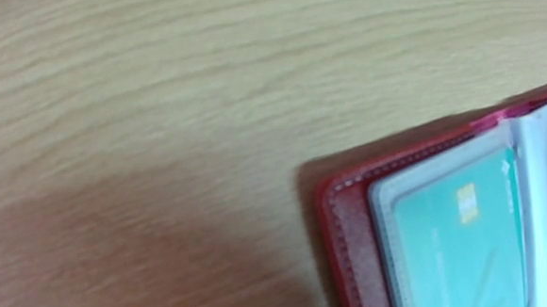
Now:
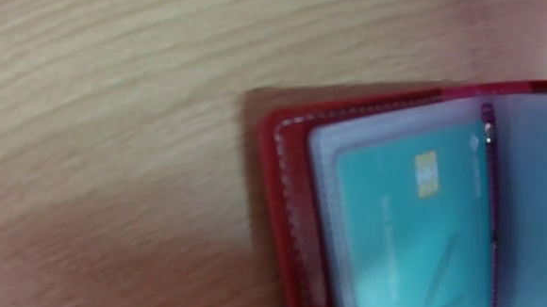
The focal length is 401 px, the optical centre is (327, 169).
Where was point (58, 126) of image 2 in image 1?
[145, 103]
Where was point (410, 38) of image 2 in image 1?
[446, 49]
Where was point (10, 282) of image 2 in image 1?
[82, 245]
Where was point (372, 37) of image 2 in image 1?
[415, 46]
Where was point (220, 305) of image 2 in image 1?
[279, 274]
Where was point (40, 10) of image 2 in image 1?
[129, 0]
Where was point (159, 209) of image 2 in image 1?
[233, 183]
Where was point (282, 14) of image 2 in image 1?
[341, 22]
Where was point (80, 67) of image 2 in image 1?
[168, 53]
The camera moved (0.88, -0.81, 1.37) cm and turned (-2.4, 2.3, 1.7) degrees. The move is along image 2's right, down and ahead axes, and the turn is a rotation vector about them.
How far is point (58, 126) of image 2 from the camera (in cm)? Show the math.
Same point in image 1: (145, 103)
Lens distortion: too large to triangulate
Estimated depth ≈ 6.3 cm
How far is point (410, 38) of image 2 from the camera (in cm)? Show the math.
Same point in image 1: (446, 49)
Lens distortion: too large to triangulate
Estimated depth ≈ 10.7 cm
